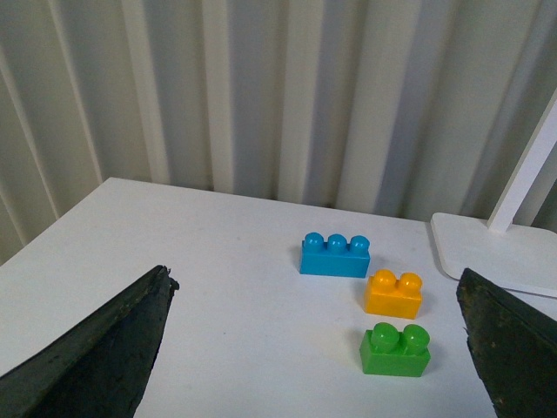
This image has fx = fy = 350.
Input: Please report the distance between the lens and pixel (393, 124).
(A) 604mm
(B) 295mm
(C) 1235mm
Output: (A)
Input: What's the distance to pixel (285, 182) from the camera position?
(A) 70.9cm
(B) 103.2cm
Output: (A)
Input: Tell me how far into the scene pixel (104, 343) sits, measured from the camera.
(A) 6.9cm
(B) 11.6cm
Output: (A)
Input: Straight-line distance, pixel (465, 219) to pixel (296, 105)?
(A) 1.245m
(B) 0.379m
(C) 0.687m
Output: (B)
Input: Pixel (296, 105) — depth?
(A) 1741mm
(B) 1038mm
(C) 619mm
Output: (C)
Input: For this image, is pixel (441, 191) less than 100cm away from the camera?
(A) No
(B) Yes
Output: (B)
